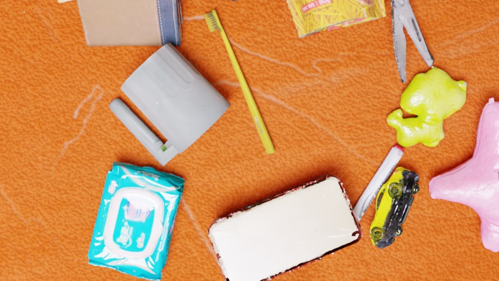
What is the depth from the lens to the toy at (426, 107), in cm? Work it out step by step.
Opposite edges: (446, 72), (402, 146)
True size across the line of sight ≈ 10.6 cm
Size in pixels = √((446 − 402)² + (146 − 72)²) = 86 px
Focal length ≈ 540 px
Distance = focal length × true size / size in pixels = 540 × 10.6 / 86 = 66.6 cm
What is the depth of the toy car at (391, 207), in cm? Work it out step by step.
Opposite edges: (408, 169), (376, 247)
True size across the line of sight ≈ 10.3 cm
Size in pixels = √((408 − 376)² + (247 − 169)²) = 84 px
Distance = focal length × true size / size in pixels = 540 × 10.3 / 84 = 66.2 cm
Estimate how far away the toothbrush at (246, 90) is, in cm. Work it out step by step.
Opposite edges: (208, 12), (271, 153)
True size across the line of sight ≈ 19.0 cm
Size in pixels = √((271 − 208)² + (153 − 12)²) = 154 px
Distance = focal length × true size / size in pixels = 540 × 19.0 / 154 = 66.6 cm
